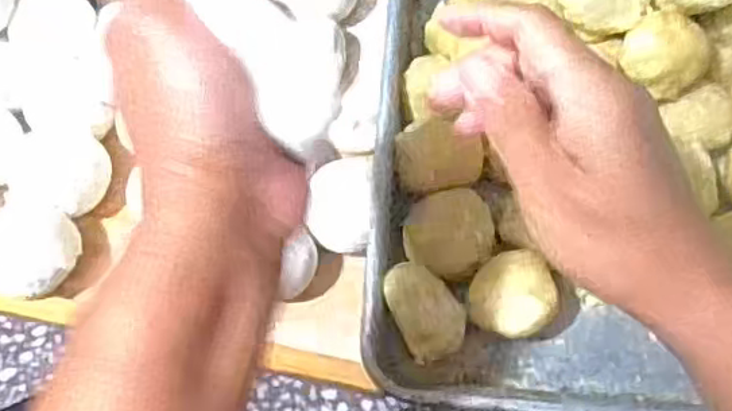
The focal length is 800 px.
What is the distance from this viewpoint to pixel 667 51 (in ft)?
1.52

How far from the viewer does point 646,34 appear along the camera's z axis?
477 millimetres

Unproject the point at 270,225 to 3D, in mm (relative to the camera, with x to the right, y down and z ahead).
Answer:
(-32, 7, 268)

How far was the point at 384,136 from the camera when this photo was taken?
46.2 centimetres

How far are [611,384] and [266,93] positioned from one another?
29.5 cm

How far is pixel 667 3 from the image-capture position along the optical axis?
47.4cm

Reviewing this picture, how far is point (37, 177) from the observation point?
48.6cm

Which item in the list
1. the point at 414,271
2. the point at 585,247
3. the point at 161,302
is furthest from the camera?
the point at 414,271

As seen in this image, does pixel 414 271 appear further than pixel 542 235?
Yes

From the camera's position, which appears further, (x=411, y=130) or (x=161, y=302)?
(x=411, y=130)

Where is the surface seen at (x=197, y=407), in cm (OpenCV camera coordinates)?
(-5.4, 6.4, 25.3)

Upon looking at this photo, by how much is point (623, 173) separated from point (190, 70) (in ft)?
0.49

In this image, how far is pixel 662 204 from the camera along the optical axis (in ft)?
0.91

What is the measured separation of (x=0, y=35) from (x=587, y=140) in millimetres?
377

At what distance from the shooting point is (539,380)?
457 millimetres

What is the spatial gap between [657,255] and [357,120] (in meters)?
0.27

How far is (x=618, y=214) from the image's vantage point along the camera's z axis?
0.28m

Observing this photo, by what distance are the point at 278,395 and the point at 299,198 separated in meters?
0.46

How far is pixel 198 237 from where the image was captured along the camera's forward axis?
0.825 feet

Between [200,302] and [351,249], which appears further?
[351,249]

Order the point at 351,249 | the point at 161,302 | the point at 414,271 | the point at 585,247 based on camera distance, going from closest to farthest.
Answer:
1. the point at 161,302
2. the point at 585,247
3. the point at 414,271
4. the point at 351,249

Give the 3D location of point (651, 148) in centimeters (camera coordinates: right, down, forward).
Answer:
(10.0, -2.0, 28.0)

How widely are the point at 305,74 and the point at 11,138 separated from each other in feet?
0.97
